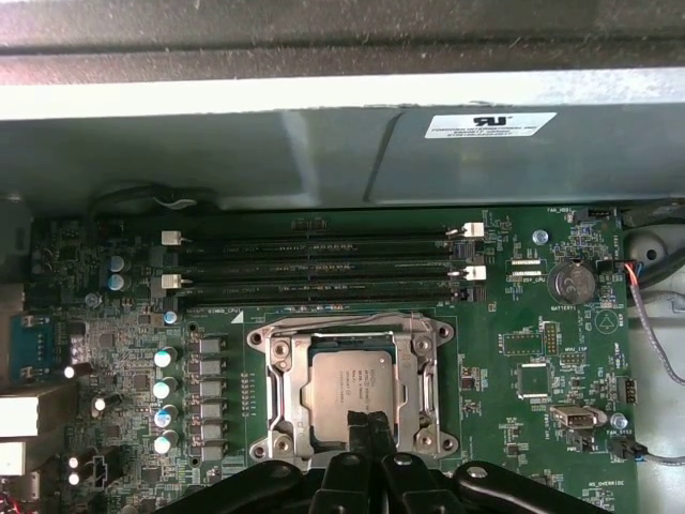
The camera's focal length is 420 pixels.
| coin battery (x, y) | x=572, y=282 |
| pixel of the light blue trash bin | not visible |
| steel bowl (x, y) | can't see any steel bowl |
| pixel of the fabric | not in frame |
